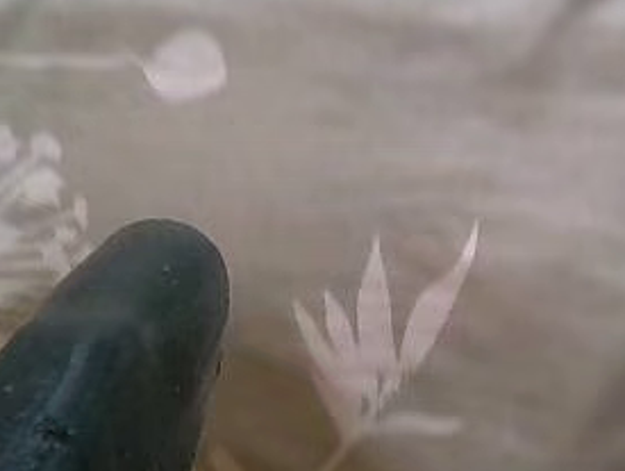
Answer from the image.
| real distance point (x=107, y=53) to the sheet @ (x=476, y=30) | 10 centimeters. |
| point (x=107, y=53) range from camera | 27 centimeters. |
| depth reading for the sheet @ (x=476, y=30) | 26 centimeters. |
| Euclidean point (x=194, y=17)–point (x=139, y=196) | 5 centimeters. |
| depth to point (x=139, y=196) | 26 centimeters. |
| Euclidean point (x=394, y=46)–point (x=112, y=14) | 8 centimeters. |
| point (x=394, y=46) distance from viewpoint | 26 centimeters. |
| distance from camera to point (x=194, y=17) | 26 centimeters. |
